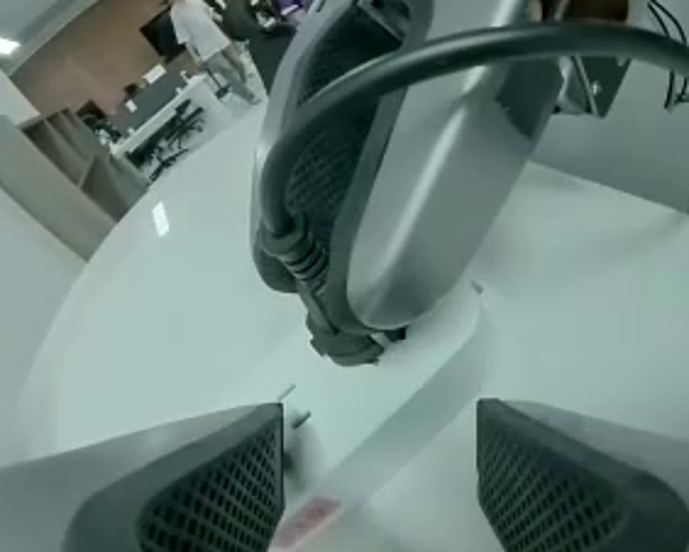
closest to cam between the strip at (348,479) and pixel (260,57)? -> strip at (348,479)
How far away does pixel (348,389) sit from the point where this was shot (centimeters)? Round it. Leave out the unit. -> 12
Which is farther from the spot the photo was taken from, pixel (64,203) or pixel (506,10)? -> pixel (64,203)
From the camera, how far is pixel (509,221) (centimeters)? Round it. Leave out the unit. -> 16
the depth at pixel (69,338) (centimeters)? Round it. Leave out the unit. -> 34
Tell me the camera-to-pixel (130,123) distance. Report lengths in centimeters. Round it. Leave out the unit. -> 333
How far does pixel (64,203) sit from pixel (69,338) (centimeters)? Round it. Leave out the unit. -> 78
